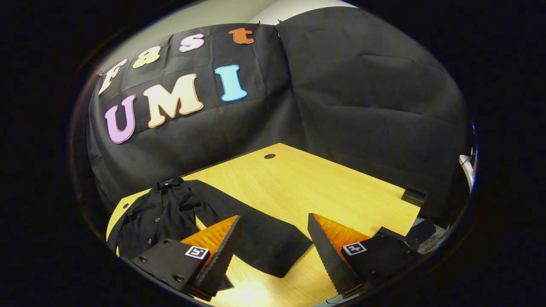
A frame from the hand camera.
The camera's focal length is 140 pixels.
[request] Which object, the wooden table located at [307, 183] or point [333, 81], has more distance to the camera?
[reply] Point [333, 81].
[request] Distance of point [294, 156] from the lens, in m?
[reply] 0.587 m.
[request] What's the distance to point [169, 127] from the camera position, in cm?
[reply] 63.9 cm.
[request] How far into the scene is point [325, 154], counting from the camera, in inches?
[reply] 38.7 in.
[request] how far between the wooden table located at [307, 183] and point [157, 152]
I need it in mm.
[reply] 829 mm.
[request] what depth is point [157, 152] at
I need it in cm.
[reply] 63.7 cm.
